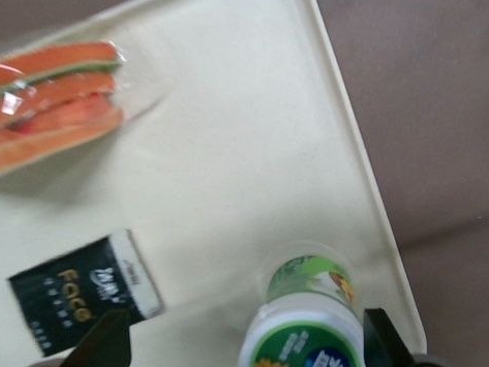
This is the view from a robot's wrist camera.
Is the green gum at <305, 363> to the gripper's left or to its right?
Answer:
Right.
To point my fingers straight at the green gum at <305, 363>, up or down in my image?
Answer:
Down.
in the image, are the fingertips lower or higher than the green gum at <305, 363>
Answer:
Higher.
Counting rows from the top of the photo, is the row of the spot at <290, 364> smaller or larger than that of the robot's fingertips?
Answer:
Larger.
